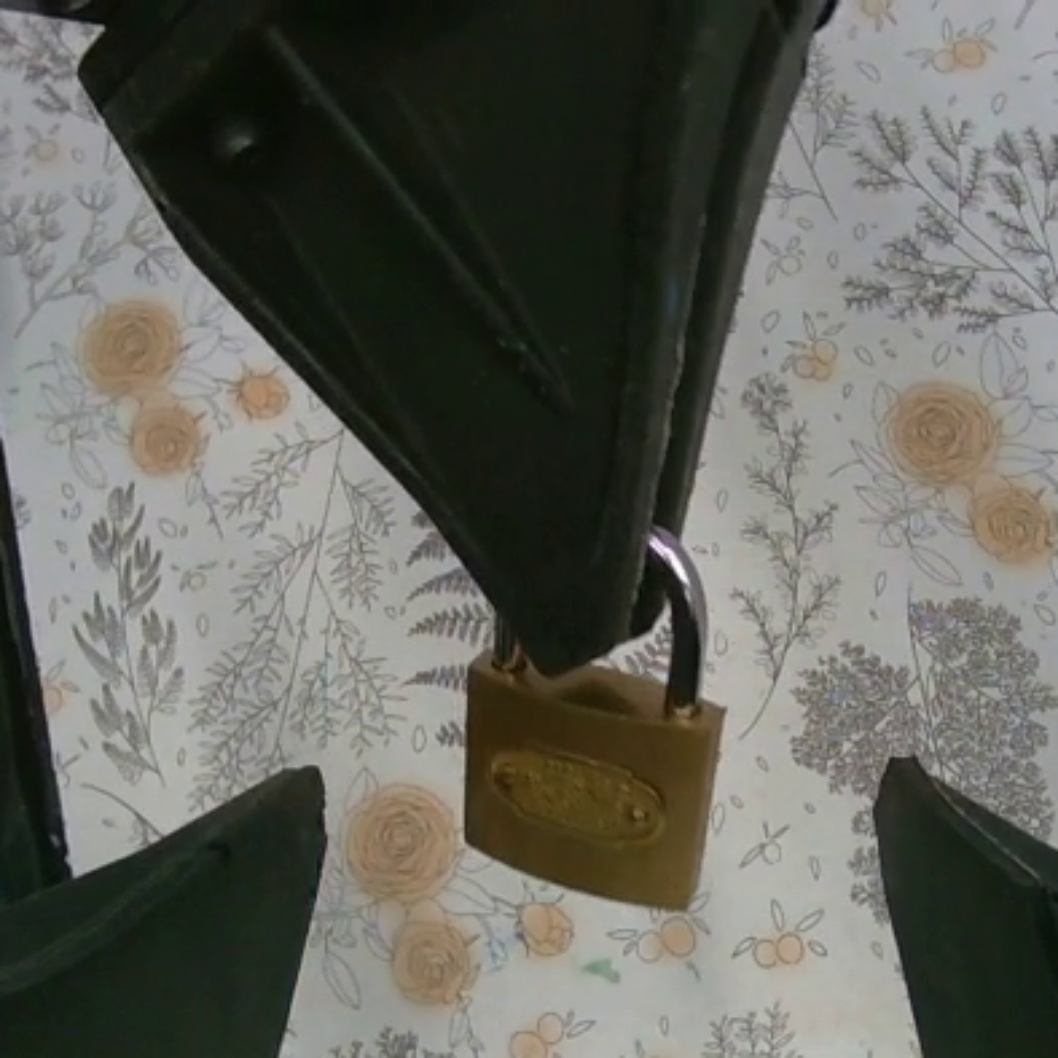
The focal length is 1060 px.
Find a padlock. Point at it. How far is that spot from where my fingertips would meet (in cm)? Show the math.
Where the fingertips would meet: at (600, 792), depth: about 14.9 cm
Padlock: at (594, 758), depth: about 14.6 cm
Ahead = object depth - fingertip depth = 14.6 - 14.9 = -0.3 cm
Right of the fingertips: about -0.1 cm
Down from the fingertips: about -0.5 cm
Distance = sqrt(ahead^2 + right^2 + down^2) = sqrt((-0.3)^2 + (-0.1)^2 + (-0.5)^2) = 0.6 cm
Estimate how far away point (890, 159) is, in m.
0.397
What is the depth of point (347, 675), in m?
0.370
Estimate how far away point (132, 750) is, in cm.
36.9
